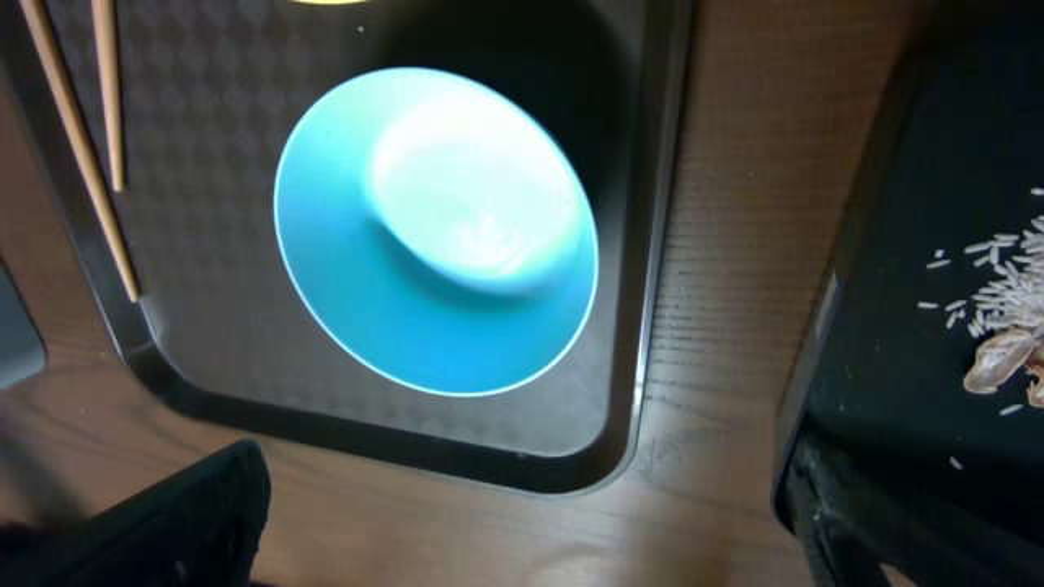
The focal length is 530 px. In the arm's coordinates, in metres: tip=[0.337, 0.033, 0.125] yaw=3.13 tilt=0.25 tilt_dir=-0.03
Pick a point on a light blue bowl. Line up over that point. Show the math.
Light blue bowl: pixel (459, 331)
Going straight down, the gripper lands at: (585, 287)
Offset right in the picture ≈ -0.057 m
Offset up in the picture ≈ -0.040 m
Picture right, in the arm's axes = (cos(yaw), sin(yaw)) = (cos(3.13), sin(3.13)) = (-1.000, 0.012)
Picture up, in the arm's axes = (-sin(yaw), cos(yaw)) = (-0.012, -1.000)
Move = offset right * picture right + offset up * picture up = -0.057 * (-1.000, 0.012) + (-0.040) * (-0.012, -1.000) = (0.057, 0.039) m
Goal = tip + move = (0.337, 0.033) + (0.057, 0.039) = (0.394, 0.072) m
Distance to move = sqrt(0.057^2 + 0.039^2) = 0.069 m
Lined up to begin with (within 0.02 m)? 0.069 >= 0.02, so no
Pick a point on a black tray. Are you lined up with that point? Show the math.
Black tray: pixel (230, 64)
Going straight down, the gripper lands at: (585, 287)
Offset right in the picture ≈ -0.160 m
Offset up in the picture ≈ 0.067 m
Picture right, in the arm's axes = (cos(yaw), sin(yaw)) = (cos(3.13), sin(3.13)) = (-1.000, 0.012)
Picture up, in the arm's axes = (-sin(yaw), cos(yaw)) = (-0.012, -1.000)
Move = offset right * picture right + offset up * picture up = -0.160 * (-1.000, 0.012) + 0.067 * (-0.012, -1.000) = (0.159, -0.069) m
Goal = tip + move = (0.337, 0.033) + (0.159, -0.069) = (0.496, -0.036) m
Distance to move = sqrt(0.159^2 + (-0.069)^2) = 0.173 m
Lined up (within 0.02 m)? 0.173 >= 0.02, so no
